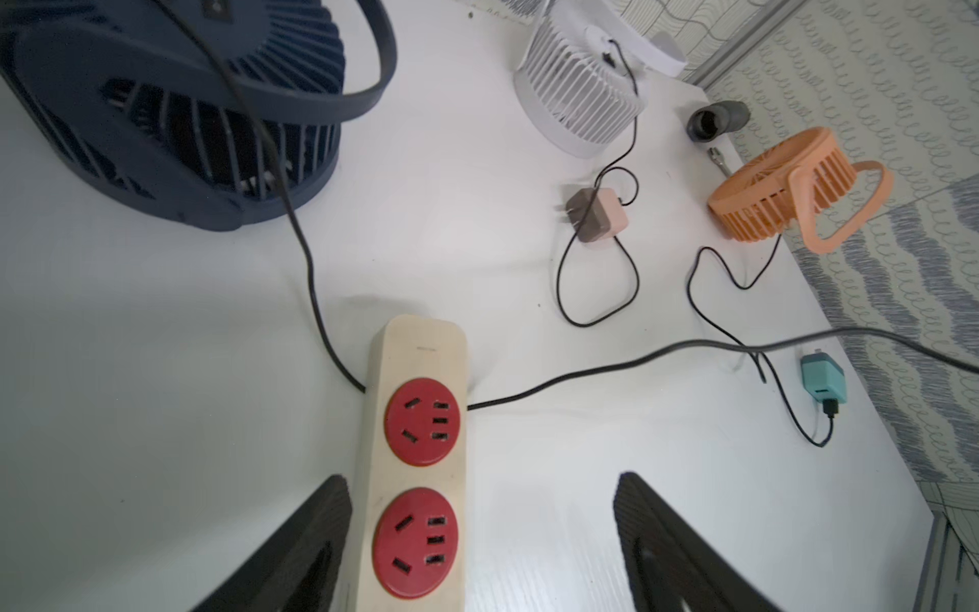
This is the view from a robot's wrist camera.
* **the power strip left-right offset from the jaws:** 3.1 centimeters left.
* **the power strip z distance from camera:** 13.1 centimeters.
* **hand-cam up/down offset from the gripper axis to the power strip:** 5.9 centimeters down.
